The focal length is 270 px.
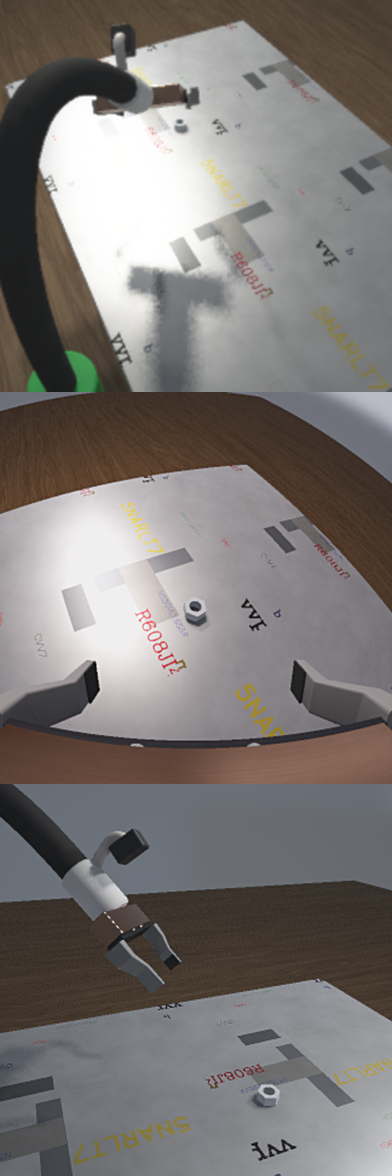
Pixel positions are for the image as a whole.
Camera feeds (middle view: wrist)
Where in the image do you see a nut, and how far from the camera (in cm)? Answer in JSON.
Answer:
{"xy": [197, 606], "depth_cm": 34.6}

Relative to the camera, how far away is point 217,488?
53.3 centimetres

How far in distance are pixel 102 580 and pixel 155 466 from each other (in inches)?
75.47

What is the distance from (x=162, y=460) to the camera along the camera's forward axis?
2079 mm

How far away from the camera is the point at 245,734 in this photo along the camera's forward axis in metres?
0.261

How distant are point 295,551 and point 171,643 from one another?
285mm

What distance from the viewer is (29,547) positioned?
35.8cm

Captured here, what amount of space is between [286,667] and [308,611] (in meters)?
0.105

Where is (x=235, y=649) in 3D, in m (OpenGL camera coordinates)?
(0.049, -0.076, -0.323)

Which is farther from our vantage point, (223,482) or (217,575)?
(223,482)

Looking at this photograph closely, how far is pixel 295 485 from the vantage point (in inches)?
89.08

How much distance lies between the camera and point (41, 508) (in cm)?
41.3

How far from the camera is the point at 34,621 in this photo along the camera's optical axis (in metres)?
0.293

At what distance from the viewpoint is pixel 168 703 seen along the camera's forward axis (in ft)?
0.884

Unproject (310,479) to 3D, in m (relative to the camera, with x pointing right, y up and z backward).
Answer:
(1.178, 1.114, -2.432)

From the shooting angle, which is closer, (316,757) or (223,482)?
(316,757)

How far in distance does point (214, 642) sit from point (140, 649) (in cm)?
9.0

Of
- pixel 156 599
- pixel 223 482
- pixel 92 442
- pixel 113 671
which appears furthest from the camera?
pixel 92 442
